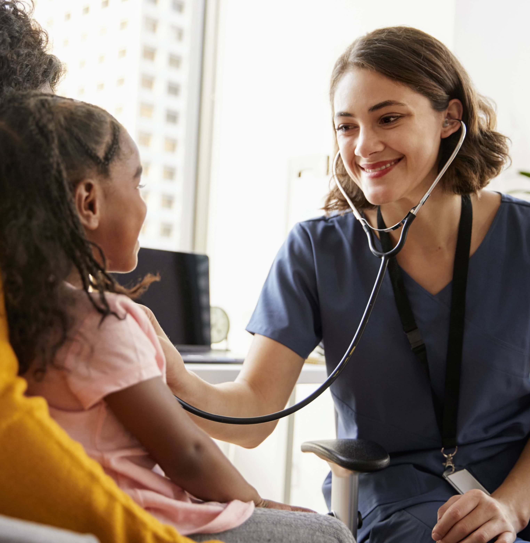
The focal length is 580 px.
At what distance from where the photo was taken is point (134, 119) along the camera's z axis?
9.91 ft

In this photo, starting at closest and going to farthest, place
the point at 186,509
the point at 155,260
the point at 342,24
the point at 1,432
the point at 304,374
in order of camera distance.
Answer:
the point at 1,432 → the point at 186,509 → the point at 304,374 → the point at 155,260 → the point at 342,24

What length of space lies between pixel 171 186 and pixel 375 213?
213 centimetres

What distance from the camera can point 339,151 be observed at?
3.97 ft

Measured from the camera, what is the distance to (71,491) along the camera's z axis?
457 mm

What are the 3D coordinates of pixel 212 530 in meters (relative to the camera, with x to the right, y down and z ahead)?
(-0.05, 0.25, 0.55)

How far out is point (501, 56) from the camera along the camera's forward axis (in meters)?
2.10

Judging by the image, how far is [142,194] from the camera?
331 centimetres

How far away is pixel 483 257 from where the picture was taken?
119cm

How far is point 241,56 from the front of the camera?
301cm

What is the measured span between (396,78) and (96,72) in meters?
2.35

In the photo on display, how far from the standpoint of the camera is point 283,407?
117 centimetres

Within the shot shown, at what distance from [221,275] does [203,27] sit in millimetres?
1451

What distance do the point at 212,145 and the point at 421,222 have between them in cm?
224

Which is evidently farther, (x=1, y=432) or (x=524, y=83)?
(x=524, y=83)

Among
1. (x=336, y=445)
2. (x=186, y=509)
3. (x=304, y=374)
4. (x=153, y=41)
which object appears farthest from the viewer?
(x=153, y=41)

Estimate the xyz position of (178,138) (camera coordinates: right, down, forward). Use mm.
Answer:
(-487, -743, 3252)

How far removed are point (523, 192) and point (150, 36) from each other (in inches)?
85.0

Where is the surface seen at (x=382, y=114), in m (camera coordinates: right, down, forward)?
(0.22, -0.30, 1.09)

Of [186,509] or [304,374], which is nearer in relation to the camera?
[186,509]

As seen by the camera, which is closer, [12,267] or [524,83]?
[12,267]

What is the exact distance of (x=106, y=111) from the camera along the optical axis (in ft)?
2.15

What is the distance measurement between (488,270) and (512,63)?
1.25 meters
